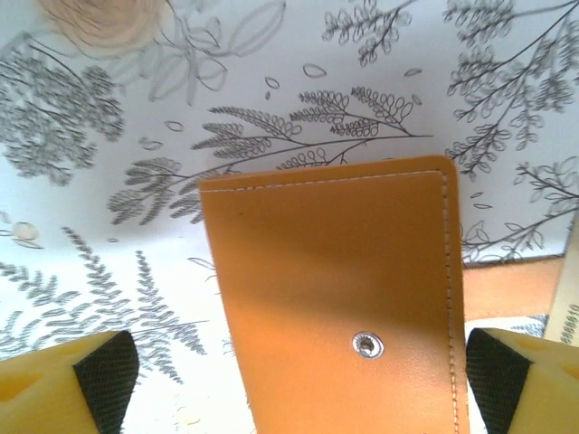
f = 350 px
**Is this statement false or true: the silver snap stud is not to the left of the beige credit card seen at (562, 329)? Return JSON.**
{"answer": "false"}

**During a right-to-left gripper sweep in the camera's view, is the beige credit card seen at (562, 329) reached after or before the gripper's present spot? Return JSON.**
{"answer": "before"}

